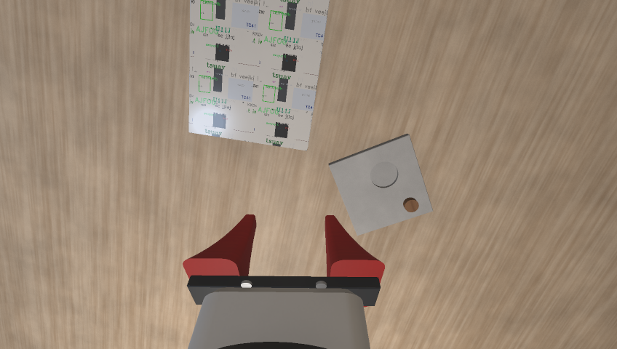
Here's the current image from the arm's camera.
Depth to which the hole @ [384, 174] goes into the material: 0.4 cm
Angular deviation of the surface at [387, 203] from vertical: 90°
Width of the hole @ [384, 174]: 3.2 cm
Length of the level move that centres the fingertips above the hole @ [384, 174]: 9.0 cm
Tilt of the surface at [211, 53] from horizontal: 0°
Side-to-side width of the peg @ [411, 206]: 1.6 cm
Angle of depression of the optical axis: 72°
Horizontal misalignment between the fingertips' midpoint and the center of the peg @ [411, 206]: 13.2 cm
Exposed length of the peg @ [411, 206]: 0.7 cm
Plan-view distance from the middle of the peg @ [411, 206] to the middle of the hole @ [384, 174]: 4.8 cm
